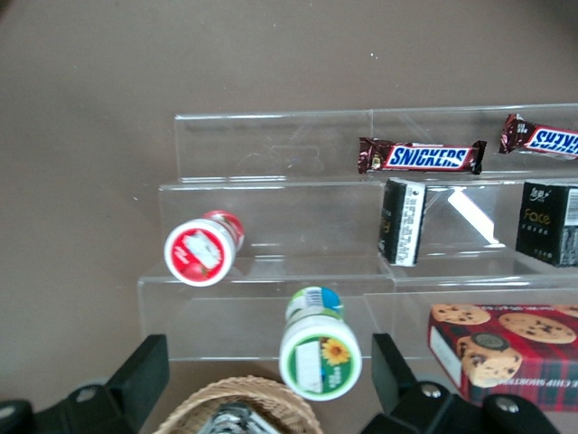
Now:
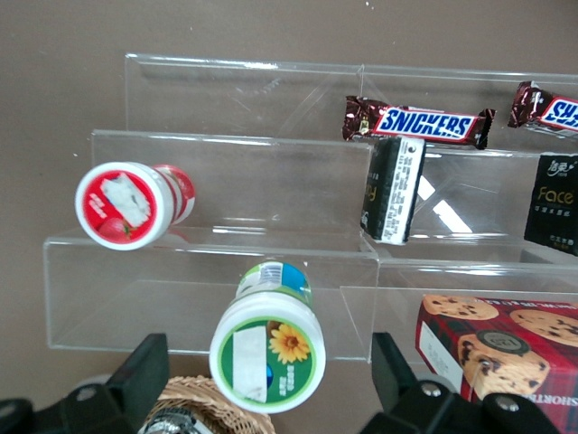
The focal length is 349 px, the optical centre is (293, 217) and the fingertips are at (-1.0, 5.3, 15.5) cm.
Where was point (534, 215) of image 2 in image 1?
[521, 232]
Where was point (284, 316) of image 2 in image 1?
[330, 333]
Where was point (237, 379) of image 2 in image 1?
[301, 378]
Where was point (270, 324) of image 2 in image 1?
[321, 339]
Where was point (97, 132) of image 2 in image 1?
[163, 188]
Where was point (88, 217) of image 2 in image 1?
[175, 264]
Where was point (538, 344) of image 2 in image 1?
[516, 342]
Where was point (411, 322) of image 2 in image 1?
[423, 326]
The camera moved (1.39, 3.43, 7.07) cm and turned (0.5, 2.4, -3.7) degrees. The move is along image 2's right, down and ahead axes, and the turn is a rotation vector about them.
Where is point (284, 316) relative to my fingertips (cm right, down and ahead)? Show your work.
Same point in image 1: (330, 333)
Lens distortion: small
With the camera's turn undone = (330, 333) rotated by (-0.5, -2.4, 3.7) degrees = (308, 338)
Shift in x = 308 - 284 = 24 px
Pixels from centre = 308 - 293 = 15 px
Depth = (focal length × move right - pixels from centre × move ahead) / shift = (349 × 1.39 - 15 × 7.07) / 24 = (485.11 - 106.05) / 24 = 379.06 / 24 = 15.8 cm
Right of the camera = (x - centre x) × depth / focal length = (284 - 293) × 15.8 / 349 = -0.4 cm
Down from the camera = (y - centre y) × depth / focal length = (316 - 217) × 15.8 / 349 = 4.5 cm
Offset = (right, down, depth) - fingertips = (-0.4, 4.5, 15.8) - (-1.0, 5.3, 15.5) = (0.6, -0.8, 0.3) cm
Between the fingers? yes
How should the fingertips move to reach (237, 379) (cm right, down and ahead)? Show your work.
Same point in image 1: (301, 378)
Lens distortion: small
With the camera's turn undone = (301, 378) rotated by (-0.5, -2.4, 3.7) degrees = (276, 382)
Shift in x = 276 - 237 = 39 px
Pixels from centre = 276 - 293 = -17 px
Depth = (focal length × move right - pixels from centre × move ahead) / shift = (349 × 1.39 - (-17) × 7.07) / 39 = (485.11 - (-120.19)) / 39 = 605.3 / 39 = 15.5 cm
Right of the camera = (x - centre x) × depth / focal length = (237 - 293) × 15.5 / 349 = -2.5 cm
Down from the camera = (y - centre y) × depth / focal length = (379 - 217) × 15.5 / 349 = 7.2 cm
Offset = (right, down, depth) - fingertips = (-2.5, 7.2, 15.5) - (-1.0, 5.3, 15.5) = (-1.5, 1.9, 0.0) cm
Between the fingers? no
